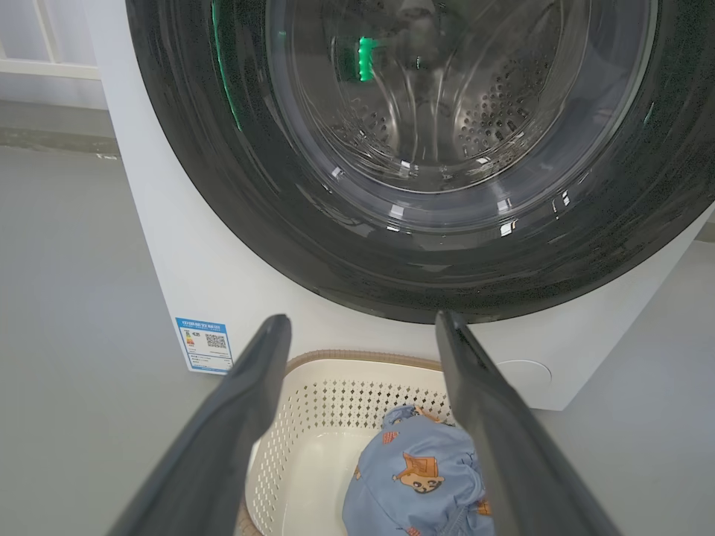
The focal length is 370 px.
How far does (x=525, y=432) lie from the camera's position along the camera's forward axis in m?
0.068

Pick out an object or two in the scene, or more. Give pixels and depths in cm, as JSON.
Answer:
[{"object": "washing machine door", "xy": [449, 246], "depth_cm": 37.4}, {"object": "clothes", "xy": [412, 476], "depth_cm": 38.9}]

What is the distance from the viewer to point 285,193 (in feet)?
1.151

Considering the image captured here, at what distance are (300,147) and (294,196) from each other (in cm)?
4.7

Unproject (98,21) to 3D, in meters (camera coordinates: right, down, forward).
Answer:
(-0.205, -0.195, 0.286)

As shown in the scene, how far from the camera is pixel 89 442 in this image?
49.3 cm

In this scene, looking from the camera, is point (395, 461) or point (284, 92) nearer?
point (284, 92)

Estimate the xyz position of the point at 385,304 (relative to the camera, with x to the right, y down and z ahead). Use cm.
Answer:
(3.0, 4.1, 40.2)

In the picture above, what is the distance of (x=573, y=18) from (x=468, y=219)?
19.5 cm

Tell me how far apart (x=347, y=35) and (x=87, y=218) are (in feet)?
2.847

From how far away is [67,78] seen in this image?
116.6cm

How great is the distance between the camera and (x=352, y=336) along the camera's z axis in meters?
0.491

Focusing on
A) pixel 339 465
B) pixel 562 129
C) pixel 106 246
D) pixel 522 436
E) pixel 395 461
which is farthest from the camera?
pixel 106 246

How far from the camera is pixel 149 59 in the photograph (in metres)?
0.276

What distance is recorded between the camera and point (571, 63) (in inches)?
11.67

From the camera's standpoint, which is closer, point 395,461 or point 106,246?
point 395,461

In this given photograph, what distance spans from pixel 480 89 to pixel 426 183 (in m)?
0.103

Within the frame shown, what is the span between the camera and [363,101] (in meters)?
0.348
